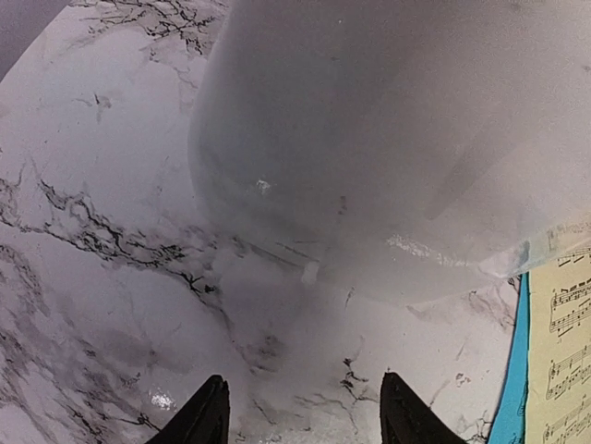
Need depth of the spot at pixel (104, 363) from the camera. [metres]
0.106
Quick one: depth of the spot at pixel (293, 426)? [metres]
0.115
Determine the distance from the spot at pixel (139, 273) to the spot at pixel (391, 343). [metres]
0.113
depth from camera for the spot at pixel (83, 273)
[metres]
0.111
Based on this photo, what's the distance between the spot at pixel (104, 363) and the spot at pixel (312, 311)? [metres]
0.093
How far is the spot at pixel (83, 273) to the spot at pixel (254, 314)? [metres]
0.077
